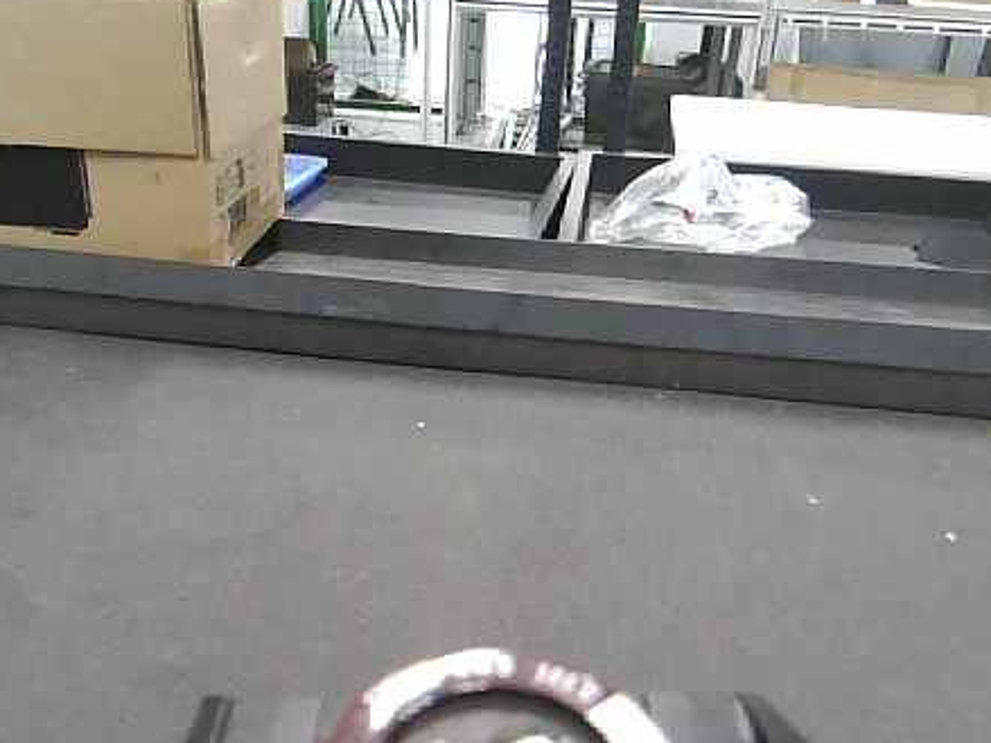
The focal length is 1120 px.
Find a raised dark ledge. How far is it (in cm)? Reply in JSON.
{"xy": [436, 308], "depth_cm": 97.3}
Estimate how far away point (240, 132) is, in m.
1.07
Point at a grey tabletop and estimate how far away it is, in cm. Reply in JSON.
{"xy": [55, 534], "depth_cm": 74.2}
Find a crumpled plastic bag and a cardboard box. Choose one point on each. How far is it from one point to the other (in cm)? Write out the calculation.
Crumpled plastic bag: pixel (694, 202), depth ≈ 162.0 cm
Cardboard box: pixel (7, 71), depth ≈ 94.7 cm
Offset in the image plane ≈ 70.8 cm
Depth offset = 162.0 - 94.7 = 67.3 cm
Distance = sqrt(offset in the image plane^2 + depth offset^2) = sqrt(70.8^2 + 67.3^2) = 97.7 cm
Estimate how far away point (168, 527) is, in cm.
75.3
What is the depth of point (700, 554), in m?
0.75
